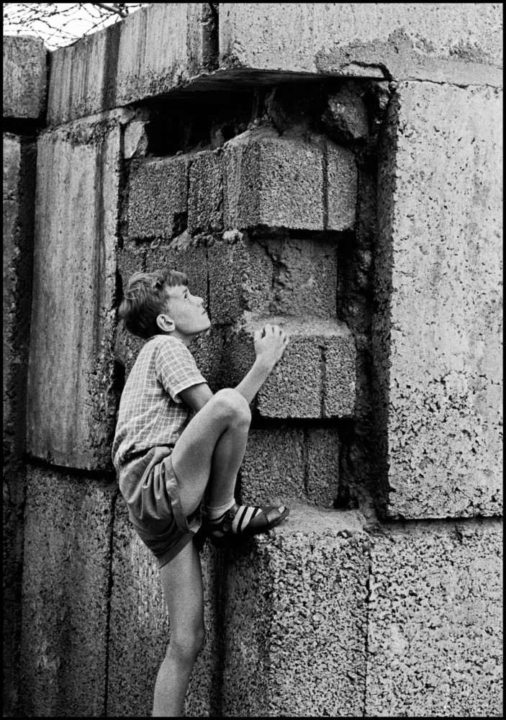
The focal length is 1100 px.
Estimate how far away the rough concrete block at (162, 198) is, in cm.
457.0
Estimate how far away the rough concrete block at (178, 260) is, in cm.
438.3
